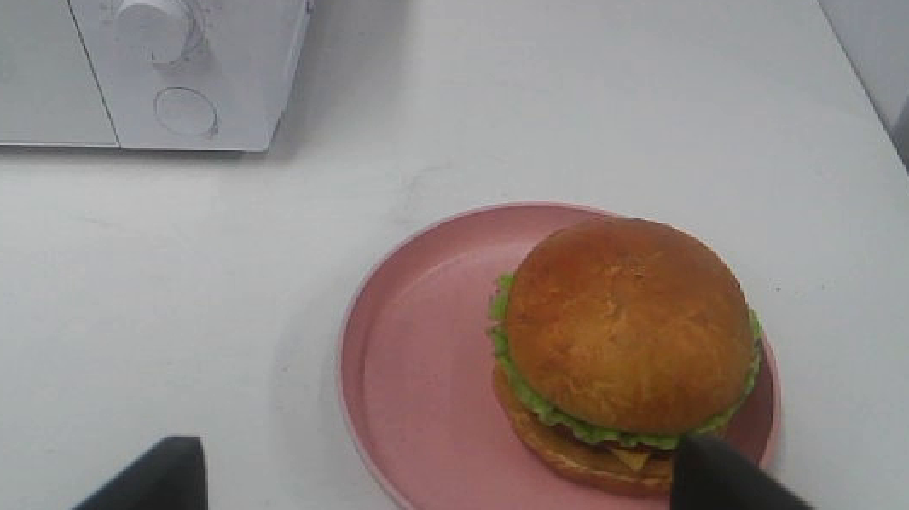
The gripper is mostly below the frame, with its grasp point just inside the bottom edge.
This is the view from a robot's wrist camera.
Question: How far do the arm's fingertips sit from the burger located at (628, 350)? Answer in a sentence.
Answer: The gap from the gripper tips to the burger located at (628, 350) is around 21.9 centimetres.

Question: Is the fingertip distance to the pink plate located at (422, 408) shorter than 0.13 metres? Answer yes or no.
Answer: no

